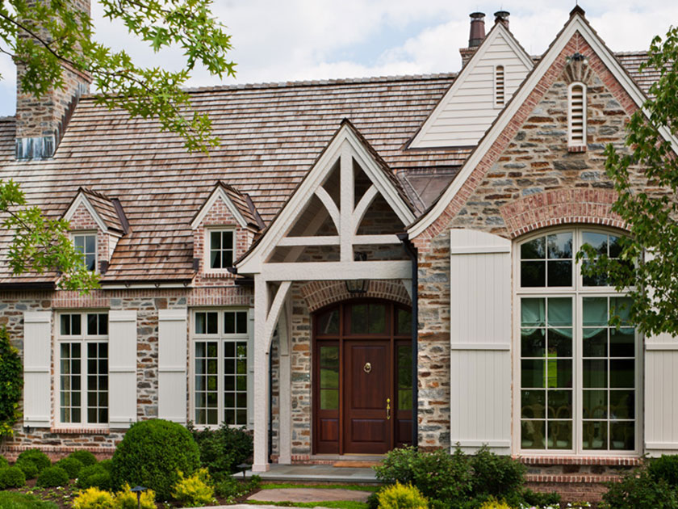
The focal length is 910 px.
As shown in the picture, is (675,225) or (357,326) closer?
(675,225)

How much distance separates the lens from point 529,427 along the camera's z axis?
39.5ft

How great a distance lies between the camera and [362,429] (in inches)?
585

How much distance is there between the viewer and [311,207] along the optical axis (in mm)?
14189

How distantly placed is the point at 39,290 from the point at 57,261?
8712 mm

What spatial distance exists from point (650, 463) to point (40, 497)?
8.31 meters

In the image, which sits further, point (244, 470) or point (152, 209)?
point (152, 209)

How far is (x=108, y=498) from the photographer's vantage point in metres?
11.4

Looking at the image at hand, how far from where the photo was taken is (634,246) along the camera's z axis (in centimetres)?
899

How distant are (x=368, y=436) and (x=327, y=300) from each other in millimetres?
2313

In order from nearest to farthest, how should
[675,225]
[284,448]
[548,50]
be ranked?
[675,225], [548,50], [284,448]

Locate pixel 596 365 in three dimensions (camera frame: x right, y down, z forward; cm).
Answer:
(340, 146, 1193)

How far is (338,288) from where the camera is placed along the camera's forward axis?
14.8 meters

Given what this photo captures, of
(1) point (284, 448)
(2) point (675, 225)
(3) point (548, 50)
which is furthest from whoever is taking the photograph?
(1) point (284, 448)

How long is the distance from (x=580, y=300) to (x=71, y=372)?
9066 mm

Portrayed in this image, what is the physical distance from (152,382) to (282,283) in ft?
11.7

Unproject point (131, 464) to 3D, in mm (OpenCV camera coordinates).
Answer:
(-2713, 2745, 11893)

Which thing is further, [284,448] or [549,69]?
[284,448]

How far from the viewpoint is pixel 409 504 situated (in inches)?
416

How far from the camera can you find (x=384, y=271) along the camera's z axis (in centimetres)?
1306

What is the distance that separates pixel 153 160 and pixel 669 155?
1011 cm

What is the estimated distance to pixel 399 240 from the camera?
12880mm

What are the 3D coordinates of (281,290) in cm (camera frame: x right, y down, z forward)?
(-85, 53, 1344)
